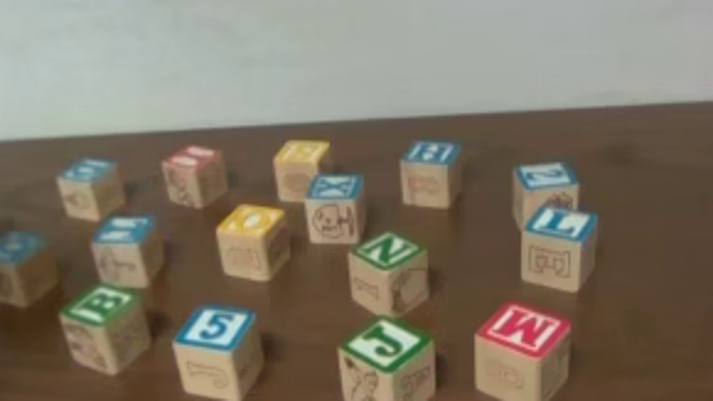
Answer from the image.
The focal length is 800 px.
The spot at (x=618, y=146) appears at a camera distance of 55 centimeters.
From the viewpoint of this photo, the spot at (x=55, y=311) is 43 centimeters away.
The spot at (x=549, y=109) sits 62 centimeters from the camera.
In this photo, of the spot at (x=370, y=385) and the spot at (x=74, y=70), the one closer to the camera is the spot at (x=370, y=385).
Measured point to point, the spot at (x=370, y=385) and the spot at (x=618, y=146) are 30 centimeters apart.
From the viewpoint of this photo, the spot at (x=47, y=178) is 59 centimeters away.
